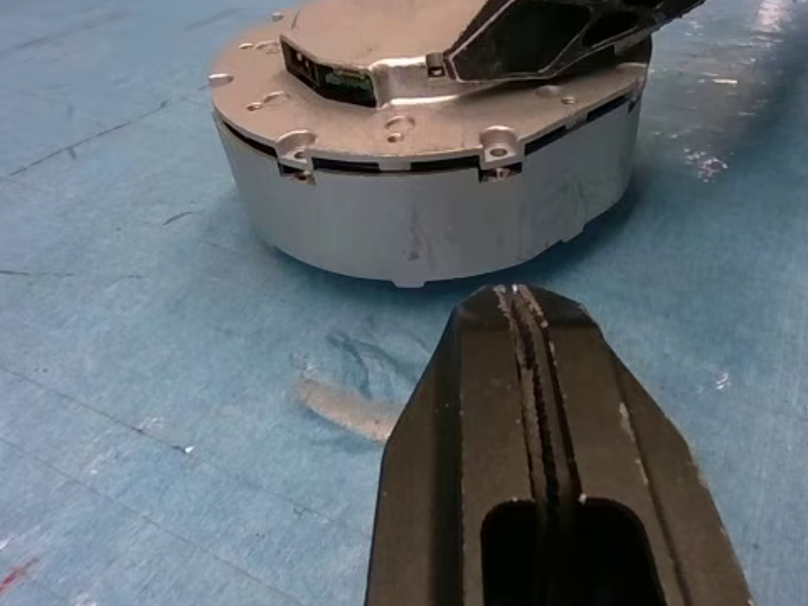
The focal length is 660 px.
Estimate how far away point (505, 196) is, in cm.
11.9
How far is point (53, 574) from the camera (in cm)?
9.3
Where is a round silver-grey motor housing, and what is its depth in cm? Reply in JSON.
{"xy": [381, 167], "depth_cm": 11.4}
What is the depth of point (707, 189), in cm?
16.2
